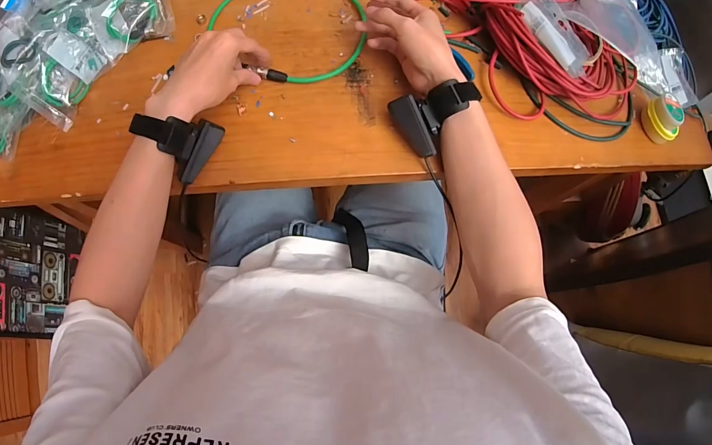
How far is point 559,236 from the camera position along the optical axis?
1225mm

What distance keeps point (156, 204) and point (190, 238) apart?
0.85 metres

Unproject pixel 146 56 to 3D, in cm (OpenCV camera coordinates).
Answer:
(-29.4, -23.5, 44.1)

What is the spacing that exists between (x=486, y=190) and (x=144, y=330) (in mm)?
1176

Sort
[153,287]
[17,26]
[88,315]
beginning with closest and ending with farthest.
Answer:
[88,315]
[17,26]
[153,287]

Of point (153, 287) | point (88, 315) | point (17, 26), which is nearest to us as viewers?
point (88, 315)

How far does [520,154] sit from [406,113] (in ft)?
0.53

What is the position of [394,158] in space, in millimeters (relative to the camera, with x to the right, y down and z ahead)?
(44, -72, 426)

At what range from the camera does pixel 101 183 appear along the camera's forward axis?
1.310 ft

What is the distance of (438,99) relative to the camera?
0.38 m

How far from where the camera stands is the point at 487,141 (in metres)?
0.37

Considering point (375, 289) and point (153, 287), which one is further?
point (153, 287)

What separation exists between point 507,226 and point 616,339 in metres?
0.55

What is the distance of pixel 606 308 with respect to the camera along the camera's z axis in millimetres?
708

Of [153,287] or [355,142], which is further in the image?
[153,287]

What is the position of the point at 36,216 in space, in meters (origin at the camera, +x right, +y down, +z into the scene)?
(-1.067, 0.000, 0.940)

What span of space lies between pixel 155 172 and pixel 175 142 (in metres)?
0.04

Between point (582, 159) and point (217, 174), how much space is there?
1.572 feet

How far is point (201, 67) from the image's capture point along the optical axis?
0.34 metres

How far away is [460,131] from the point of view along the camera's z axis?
378mm

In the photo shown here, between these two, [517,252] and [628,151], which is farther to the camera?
[628,151]

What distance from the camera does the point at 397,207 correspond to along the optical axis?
60.3cm

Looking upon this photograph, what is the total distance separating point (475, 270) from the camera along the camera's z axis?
0.39 metres
